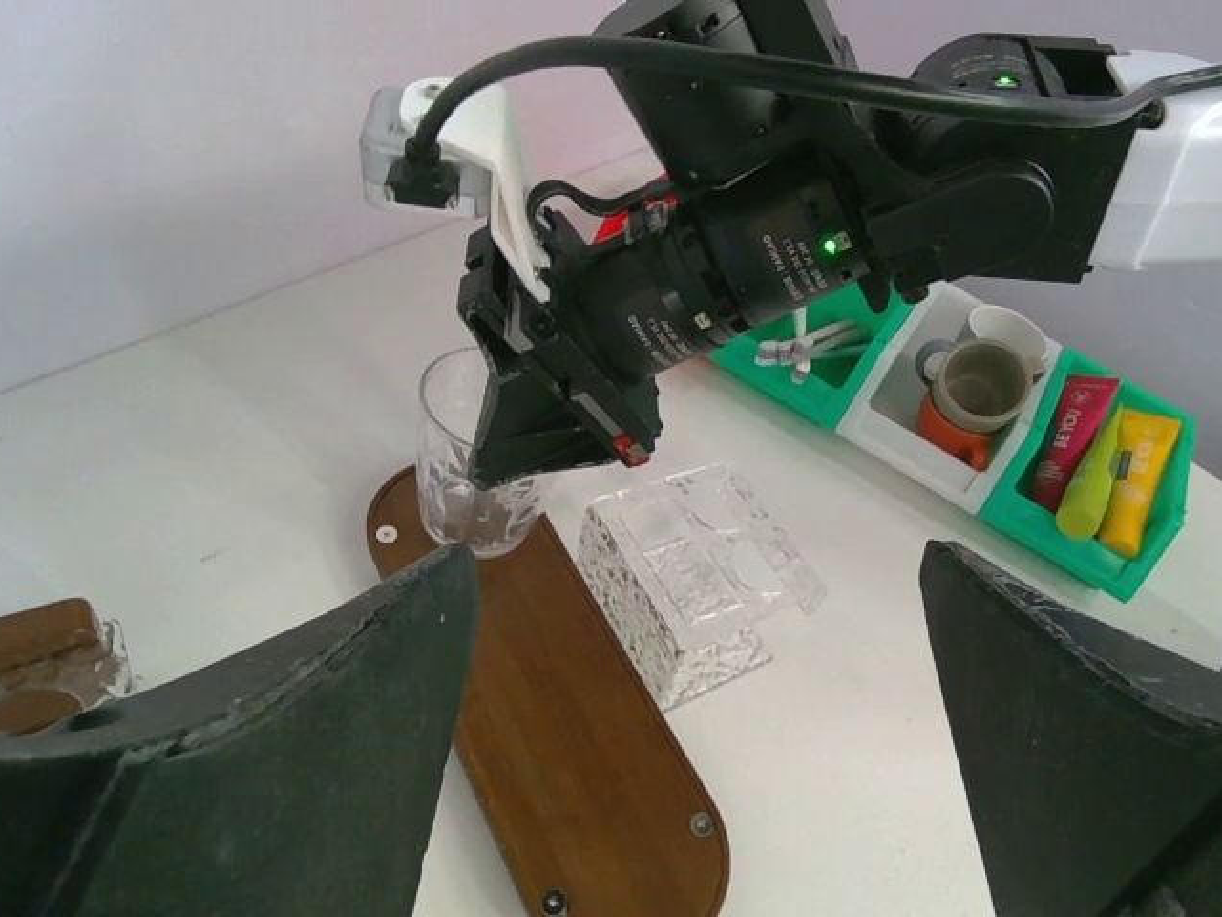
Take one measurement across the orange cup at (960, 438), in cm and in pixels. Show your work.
Real size ≈ 6.3 cm
Edge pixels: (919, 409), (989, 459)
Size in the image = √((989 - 919)² + (459 - 409)²) = 86 px
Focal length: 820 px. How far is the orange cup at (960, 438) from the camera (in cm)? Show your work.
Distance from the camera = focal length · real size / size in the image = 820 · 6.3 / 86 = 60.1 cm
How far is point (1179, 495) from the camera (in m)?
0.60
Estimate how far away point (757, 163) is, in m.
0.27
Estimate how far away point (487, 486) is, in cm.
38.2
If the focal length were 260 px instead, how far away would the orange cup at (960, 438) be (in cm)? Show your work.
Distance from the camera = focal length · real size / size in the image = 260 · 6.3 / 86 = 19.0 cm
